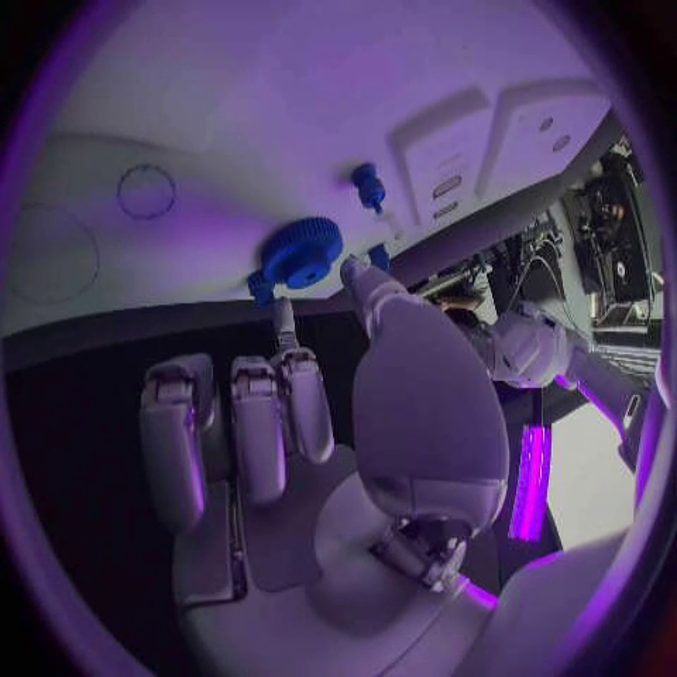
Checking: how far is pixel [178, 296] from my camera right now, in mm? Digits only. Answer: 109
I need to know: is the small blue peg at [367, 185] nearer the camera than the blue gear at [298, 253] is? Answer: Yep.
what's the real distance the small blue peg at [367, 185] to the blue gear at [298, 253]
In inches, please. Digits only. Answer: 2.2
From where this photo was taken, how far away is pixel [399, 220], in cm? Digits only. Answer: 14.8
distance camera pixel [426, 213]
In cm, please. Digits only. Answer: 13.6
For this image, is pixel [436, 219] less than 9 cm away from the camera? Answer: Nope.
